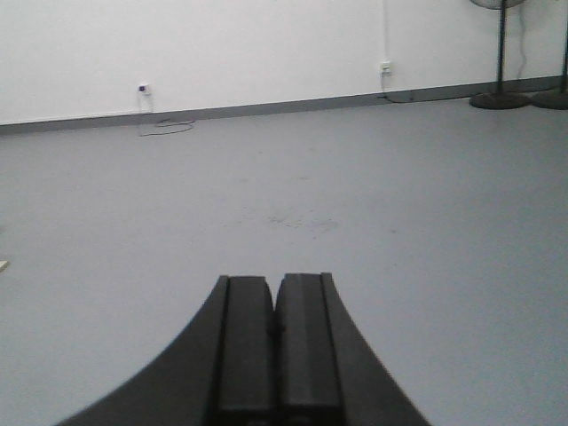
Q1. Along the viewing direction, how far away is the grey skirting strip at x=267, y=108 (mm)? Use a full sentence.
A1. The z-distance from the camera to the grey skirting strip at x=267, y=108 is 3532 mm.

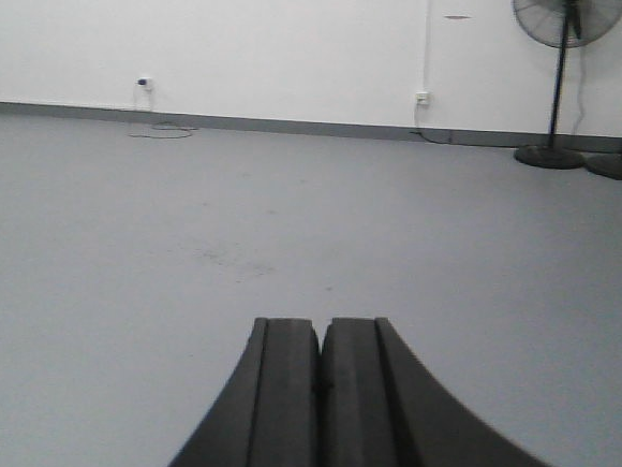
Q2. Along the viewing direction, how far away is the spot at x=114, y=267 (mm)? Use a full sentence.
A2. The z-distance from the camera to the spot at x=114, y=267 is 2027 mm.

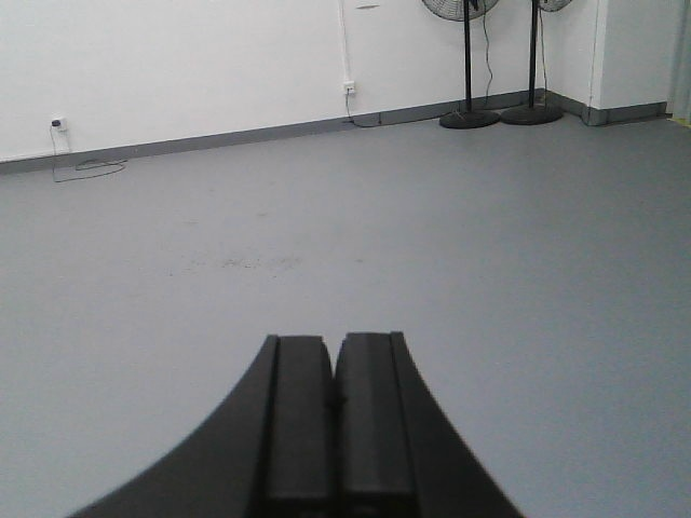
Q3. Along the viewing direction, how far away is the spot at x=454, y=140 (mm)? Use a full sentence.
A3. The z-distance from the camera to the spot at x=454, y=140 is 3155 mm.

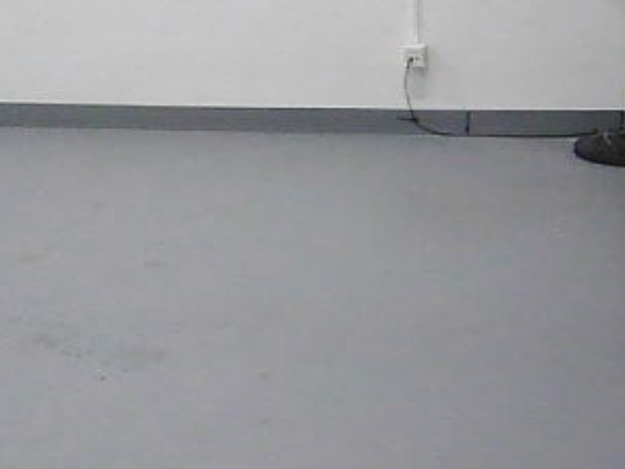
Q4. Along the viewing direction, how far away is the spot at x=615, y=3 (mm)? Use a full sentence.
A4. The z-distance from the camera to the spot at x=615, y=3 is 3498 mm.

